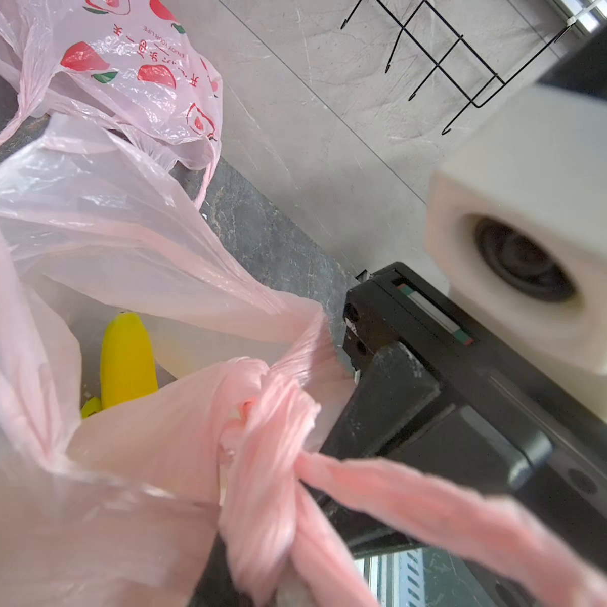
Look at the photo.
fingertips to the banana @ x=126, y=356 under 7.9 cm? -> No
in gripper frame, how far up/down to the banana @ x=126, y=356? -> 4.7 cm down
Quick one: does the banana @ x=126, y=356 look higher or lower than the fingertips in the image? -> Higher
